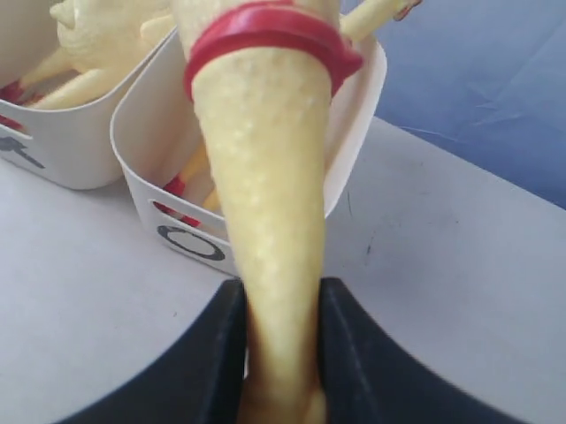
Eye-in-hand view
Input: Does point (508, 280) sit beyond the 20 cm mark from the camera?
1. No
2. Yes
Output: 2.
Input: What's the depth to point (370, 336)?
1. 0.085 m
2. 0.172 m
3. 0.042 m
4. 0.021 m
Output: 1.
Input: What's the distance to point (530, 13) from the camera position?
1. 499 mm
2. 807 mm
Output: 1.
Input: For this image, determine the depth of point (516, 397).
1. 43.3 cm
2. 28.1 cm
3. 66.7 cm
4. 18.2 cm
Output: 1.
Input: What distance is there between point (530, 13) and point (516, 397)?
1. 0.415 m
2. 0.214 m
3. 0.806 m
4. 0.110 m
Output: 1.
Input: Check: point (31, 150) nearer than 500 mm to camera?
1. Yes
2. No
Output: 1.
